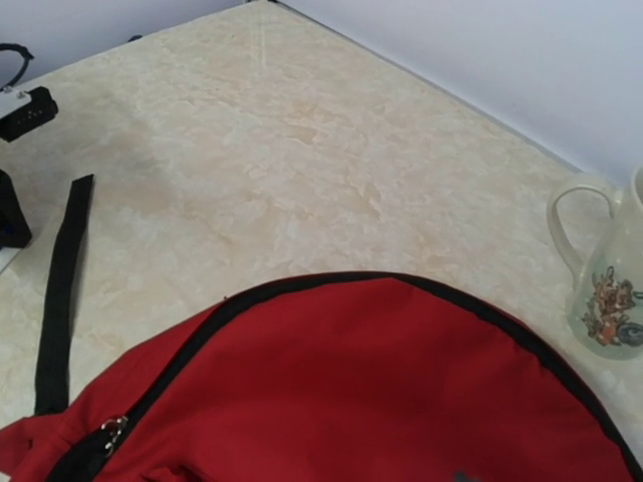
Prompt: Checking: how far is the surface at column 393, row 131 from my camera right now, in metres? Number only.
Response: 0.551

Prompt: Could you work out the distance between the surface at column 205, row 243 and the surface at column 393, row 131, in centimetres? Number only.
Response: 24.7

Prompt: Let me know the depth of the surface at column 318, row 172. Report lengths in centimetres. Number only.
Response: 49.9

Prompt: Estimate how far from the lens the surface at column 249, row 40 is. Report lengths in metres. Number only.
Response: 0.685

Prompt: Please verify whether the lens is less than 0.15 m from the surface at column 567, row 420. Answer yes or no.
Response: no

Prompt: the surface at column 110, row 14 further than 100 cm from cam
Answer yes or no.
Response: no

